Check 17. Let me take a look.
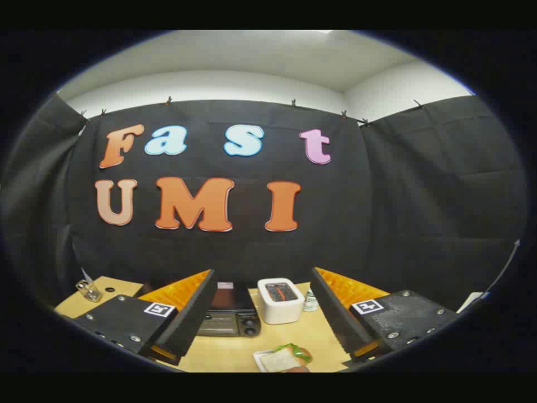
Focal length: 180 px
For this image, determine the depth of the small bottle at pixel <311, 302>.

53.8 cm.

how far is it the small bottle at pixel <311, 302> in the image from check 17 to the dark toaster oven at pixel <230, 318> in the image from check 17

30.7 cm.

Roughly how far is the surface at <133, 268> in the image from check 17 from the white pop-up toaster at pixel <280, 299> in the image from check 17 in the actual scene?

74.4 cm.

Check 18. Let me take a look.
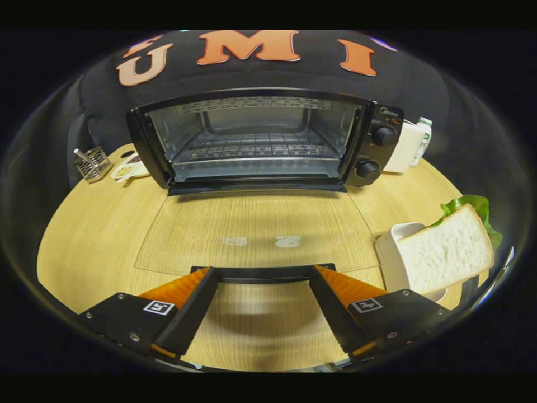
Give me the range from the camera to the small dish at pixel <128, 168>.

38.2 cm.

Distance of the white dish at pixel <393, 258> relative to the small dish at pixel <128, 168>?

59.4 cm.

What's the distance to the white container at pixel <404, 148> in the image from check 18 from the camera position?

28.3 cm.

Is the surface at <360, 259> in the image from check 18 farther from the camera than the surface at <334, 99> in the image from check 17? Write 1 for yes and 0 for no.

0

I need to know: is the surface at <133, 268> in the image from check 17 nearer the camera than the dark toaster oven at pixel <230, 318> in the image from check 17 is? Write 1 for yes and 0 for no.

0

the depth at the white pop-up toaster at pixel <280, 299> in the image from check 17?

49.8 cm.

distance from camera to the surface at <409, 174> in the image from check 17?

75.4 cm.

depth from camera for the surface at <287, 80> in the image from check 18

49.6 cm.

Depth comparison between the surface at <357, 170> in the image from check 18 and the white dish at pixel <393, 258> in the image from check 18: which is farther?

The surface at <357, 170> in the image from check 18.

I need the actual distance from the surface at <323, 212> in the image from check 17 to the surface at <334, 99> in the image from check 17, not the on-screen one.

168.2 cm.

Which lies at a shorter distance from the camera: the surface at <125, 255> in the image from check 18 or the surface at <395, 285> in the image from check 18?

The surface at <395, 285> in the image from check 18.

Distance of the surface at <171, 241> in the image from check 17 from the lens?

73.5 cm.

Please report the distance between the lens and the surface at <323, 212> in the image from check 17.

91.3 cm.

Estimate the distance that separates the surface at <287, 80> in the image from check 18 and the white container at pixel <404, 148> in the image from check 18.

46.6 cm.

